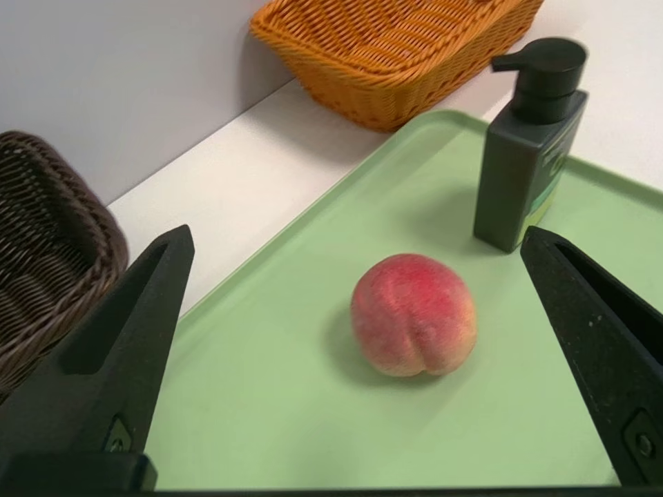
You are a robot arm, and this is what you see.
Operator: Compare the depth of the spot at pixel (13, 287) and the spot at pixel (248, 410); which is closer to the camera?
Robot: The spot at pixel (248, 410)
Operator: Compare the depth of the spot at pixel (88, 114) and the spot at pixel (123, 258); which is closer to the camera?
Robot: The spot at pixel (123, 258)
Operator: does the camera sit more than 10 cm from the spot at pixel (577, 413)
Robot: Yes
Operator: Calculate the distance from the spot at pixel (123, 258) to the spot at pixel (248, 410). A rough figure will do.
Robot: Roughly 12 cm
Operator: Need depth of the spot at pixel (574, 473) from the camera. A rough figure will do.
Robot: Roughly 23 cm
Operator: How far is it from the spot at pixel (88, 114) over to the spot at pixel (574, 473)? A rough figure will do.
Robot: Roughly 43 cm
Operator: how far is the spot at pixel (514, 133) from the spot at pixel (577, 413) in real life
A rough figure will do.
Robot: Roughly 16 cm
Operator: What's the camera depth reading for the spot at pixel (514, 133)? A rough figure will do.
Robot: Roughly 25 cm
